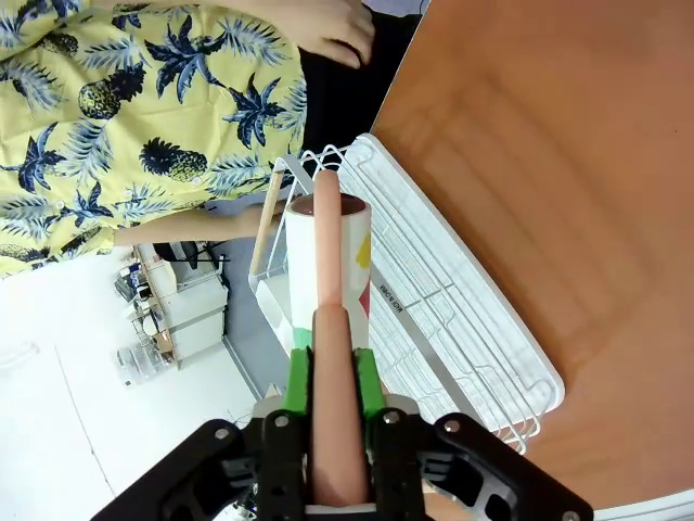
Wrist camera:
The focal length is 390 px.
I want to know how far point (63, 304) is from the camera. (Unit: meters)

Approximately 4.07m.

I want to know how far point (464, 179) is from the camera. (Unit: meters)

Approximately 0.40m.

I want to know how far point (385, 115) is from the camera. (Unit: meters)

Approximately 0.46m.

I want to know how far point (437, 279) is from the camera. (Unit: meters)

Approximately 0.45m.

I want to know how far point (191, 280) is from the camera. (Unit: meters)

Approximately 4.05m.

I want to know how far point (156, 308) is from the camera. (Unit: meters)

Approximately 3.97m.

